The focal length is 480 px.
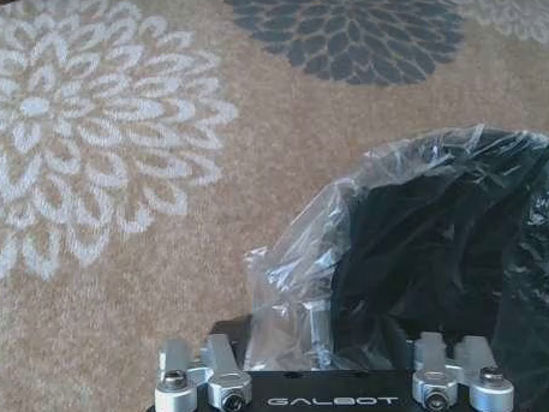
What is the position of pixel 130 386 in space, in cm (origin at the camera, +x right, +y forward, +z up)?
(-12.0, 39.4, -15.0)

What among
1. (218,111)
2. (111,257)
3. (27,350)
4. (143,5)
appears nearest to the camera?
(27,350)

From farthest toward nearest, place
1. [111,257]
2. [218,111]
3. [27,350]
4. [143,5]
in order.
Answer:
[143,5], [218,111], [111,257], [27,350]

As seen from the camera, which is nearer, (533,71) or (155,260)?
(155,260)

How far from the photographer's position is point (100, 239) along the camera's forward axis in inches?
18.40

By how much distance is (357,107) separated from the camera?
61.8 cm

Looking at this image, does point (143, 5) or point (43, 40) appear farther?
point (143, 5)

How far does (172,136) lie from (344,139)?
20.5 cm

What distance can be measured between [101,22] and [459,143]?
57.6cm

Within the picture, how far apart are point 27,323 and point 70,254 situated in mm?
73

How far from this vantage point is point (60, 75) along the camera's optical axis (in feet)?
1.922

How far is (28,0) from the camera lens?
0.656 m

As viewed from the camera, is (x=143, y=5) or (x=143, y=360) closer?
(x=143, y=360)

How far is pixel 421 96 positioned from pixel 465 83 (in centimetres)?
8.2

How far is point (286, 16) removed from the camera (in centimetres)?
70.9

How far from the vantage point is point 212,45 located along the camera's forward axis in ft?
2.136

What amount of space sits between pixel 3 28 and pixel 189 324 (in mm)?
468

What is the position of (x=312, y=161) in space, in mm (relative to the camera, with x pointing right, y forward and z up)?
(46, 557, 52)

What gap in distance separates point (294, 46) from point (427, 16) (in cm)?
24.4

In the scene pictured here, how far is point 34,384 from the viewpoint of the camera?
0.386 m

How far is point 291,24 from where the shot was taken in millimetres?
699

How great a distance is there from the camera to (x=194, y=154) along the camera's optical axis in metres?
0.541

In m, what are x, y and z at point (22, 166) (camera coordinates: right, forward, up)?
(-0.263, 0.505, 0.041)
